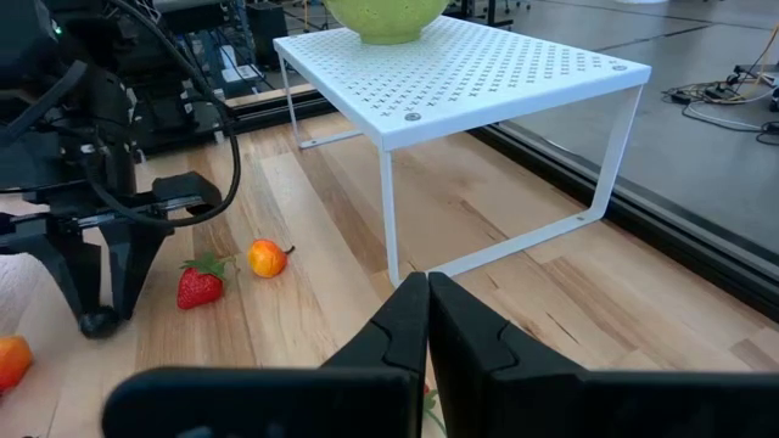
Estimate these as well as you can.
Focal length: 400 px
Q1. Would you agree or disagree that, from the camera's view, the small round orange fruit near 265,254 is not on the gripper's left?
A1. disagree

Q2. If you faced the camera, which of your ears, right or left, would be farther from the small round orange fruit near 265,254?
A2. left

